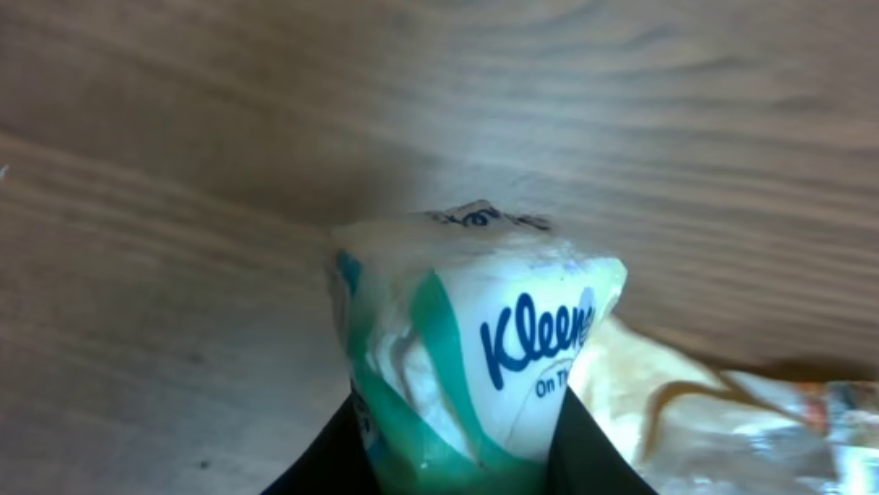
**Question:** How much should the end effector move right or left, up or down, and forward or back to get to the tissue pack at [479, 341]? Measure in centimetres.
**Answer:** right 0.3 centimetres / up 3.0 centimetres / back 2.1 centimetres

